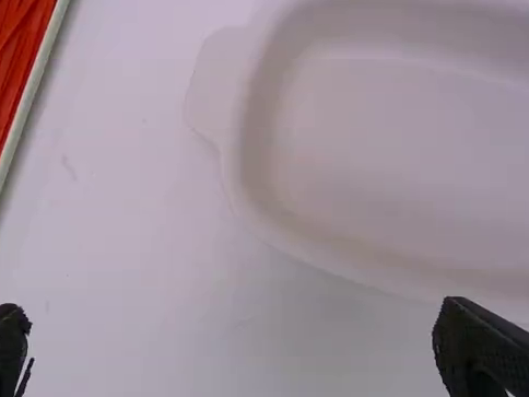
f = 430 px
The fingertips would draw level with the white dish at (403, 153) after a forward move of one hundred forty-two millimetres.
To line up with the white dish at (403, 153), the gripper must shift right.
